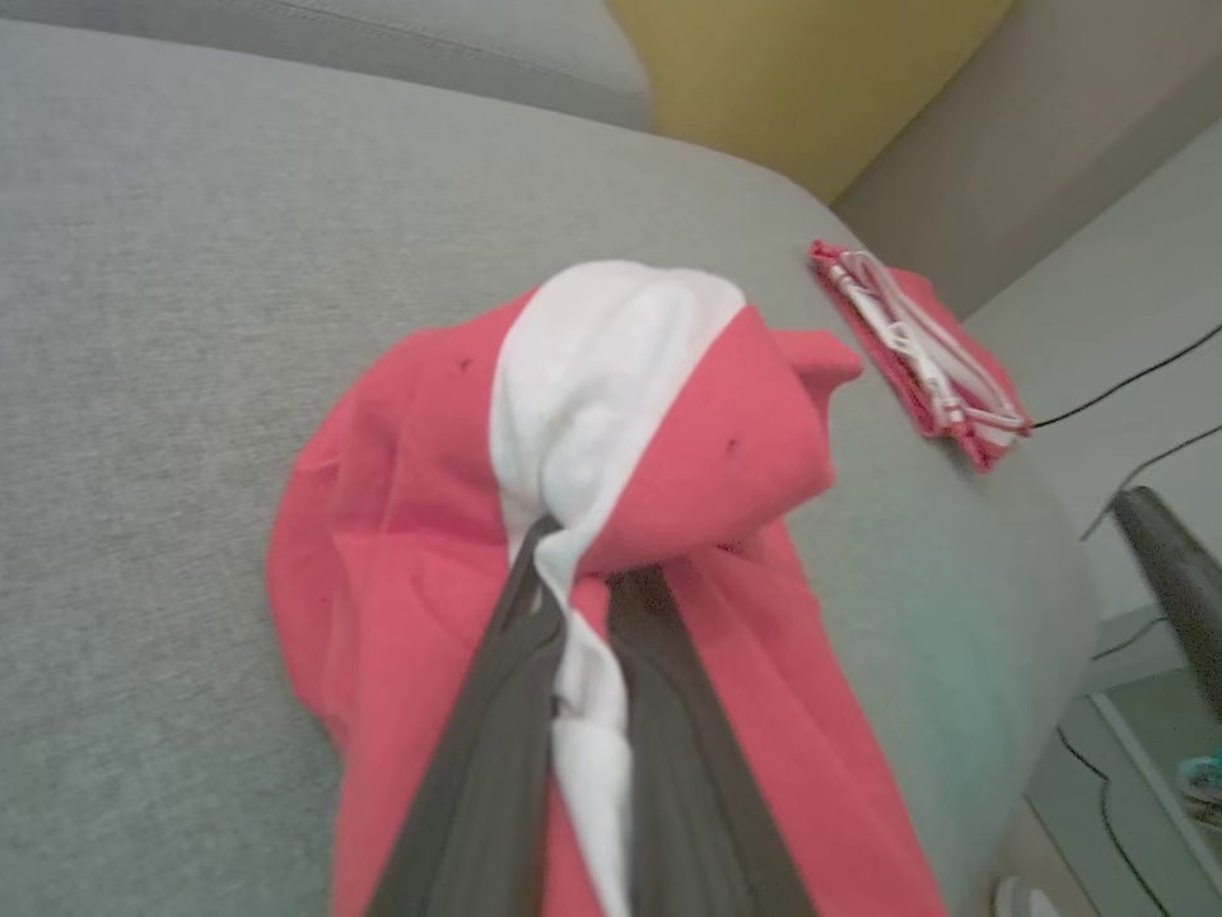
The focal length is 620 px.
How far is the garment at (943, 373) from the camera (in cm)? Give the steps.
True span ≈ 16.2 cm
Endpoints: (863, 251), (999, 457)
Span in pixels = √((999 − 863)² + (457 − 251)²) = 247 px
Distance = focal length × true span ÷ span in pixels = 620 × 16.2 ÷ 247 = 40.7 cm
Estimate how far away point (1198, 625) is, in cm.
20.3
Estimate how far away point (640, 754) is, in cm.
6.5
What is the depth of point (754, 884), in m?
0.054
